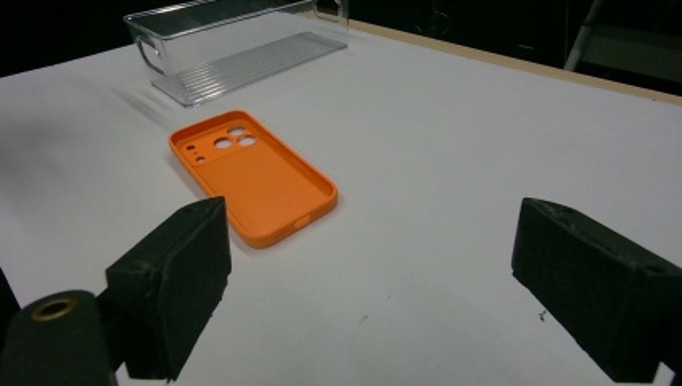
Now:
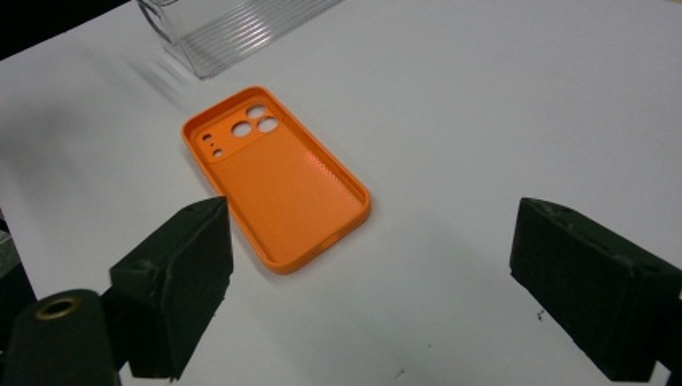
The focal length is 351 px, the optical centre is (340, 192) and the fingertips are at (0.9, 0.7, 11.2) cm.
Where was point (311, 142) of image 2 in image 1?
[287, 152]
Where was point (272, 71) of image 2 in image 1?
[252, 104]
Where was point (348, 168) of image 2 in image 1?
[318, 172]
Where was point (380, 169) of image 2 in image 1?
[346, 173]
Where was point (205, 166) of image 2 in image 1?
[189, 167]
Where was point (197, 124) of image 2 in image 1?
[183, 136]
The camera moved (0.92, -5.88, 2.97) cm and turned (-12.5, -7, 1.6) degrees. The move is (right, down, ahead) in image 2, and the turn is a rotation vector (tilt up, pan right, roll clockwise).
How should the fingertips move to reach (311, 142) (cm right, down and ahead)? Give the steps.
Match in image 1: (287, 152)
Lens distortion: small
With the camera's turn undone = (287, 152) rotated by (12.5, 7, -1.6) degrees = (327, 73)
Shift in y = 73 - 142 = -69 px
Pixels from centre = 73 - 192 = -119 px
Depth = (focal length * move down - pixels from centre * move ahead) / shift = (351 * (-5.88) - (-119) * 2.97) / (-69) = (-2063.88 - (-353.43)) / (-69) = -1710.45 / (-69) = 24.8 cm
Right of the camera = (x - centre x) * depth / focal length = (311 - 340) * 24.8 / 351 = -2.0 cm
Down from the camera = (y - centre y) * depth / focal length = (142 - 192) * 24.8 / 351 = -3.5 cm
Offset = (right, down, depth) - fingertips = (-2.0, -3.5, 24.8) - (0.9, 0.7, 11.2) = (-2.9, -4.2, 13.6) cm
Between the fingers? no
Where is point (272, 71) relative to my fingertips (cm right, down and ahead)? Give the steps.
Match in image 1: (252, 104)
Lens distortion: small
With the camera's turn undone = (252, 104) rotated by (12.5, 7, -1.6) degrees = (288, 22)
Shift in y = 22 - 71 = -49 px
Pixels from centre = 22 - 192 = -170 px
Depth = (focal length * move down - pixels from centre * move ahead) / shift = (351 * (-5.88) - (-170) * 2.97) / (-49) = (-2063.88 - (-504.9)) / (-49) = -1558.98 / (-49) = 31.8 cm
Right of the camera = (x - centre x) * depth / focal length = (272 - 340) * 31.8 / 351 = -6.2 cm
Down from the camera = (y - centre y) * depth / focal length = (71 - 192) * 31.8 / 351 = -11.0 cm
Offset = (right, down, depth) - fingertips = (-6.2, -11.0, 31.8) - (0.9, 0.7, 11.2) = (-7.1, -11.7, 20.6) cm
Between the fingers? no
